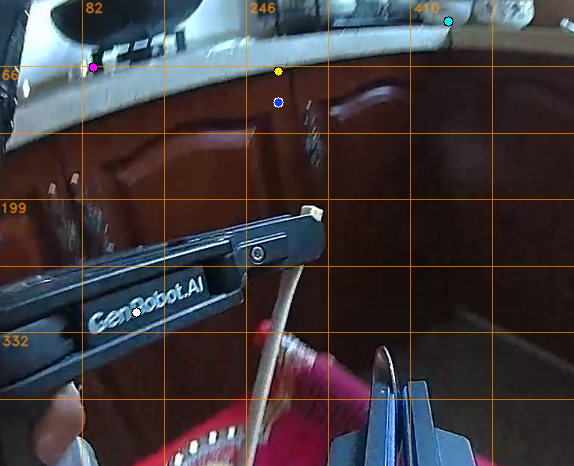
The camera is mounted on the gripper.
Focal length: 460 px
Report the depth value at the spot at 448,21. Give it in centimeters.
approx. 110.5 cm
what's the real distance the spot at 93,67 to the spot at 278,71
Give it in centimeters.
approx. 39.2 cm
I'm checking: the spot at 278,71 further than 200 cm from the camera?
no
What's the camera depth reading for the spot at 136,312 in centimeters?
approx. 9.3 cm
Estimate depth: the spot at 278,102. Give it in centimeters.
approx. 75.0 cm
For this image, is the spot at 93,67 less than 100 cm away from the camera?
yes
